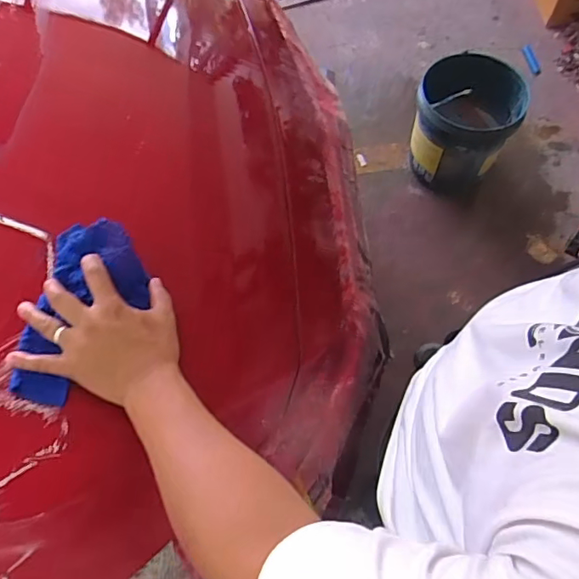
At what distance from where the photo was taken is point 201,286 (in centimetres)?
169.1

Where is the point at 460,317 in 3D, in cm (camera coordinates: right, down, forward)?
(53.5, 8.8, 164.2)

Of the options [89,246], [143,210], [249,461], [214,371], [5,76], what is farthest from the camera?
[214,371]

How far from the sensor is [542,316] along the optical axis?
395 mm

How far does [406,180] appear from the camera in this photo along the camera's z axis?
5.929 feet

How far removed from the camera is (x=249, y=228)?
1.686 meters

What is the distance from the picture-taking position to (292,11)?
2173mm

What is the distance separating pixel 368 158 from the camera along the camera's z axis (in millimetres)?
1820

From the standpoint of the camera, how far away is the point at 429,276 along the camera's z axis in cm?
165.7

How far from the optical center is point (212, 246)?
1663 millimetres

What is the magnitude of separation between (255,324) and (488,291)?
76.4 cm

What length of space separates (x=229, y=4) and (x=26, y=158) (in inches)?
27.20

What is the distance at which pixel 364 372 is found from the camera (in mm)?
841

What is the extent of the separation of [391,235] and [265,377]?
65.1 centimetres

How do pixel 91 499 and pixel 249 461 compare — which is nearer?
pixel 249 461

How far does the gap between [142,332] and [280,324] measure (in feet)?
4.388

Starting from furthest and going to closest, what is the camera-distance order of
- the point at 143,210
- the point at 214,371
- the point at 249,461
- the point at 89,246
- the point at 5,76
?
1. the point at 214,371
2. the point at 143,210
3. the point at 5,76
4. the point at 89,246
5. the point at 249,461

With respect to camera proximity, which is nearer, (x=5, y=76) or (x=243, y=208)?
(x=5, y=76)

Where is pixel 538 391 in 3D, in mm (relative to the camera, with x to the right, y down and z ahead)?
(137, 56, 289)

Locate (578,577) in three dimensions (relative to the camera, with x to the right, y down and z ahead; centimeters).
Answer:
(9.9, 9.9, 17.9)

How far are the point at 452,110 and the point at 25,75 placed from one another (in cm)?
130.1

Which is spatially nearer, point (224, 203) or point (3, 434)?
point (3, 434)

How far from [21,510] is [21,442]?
0.210ft
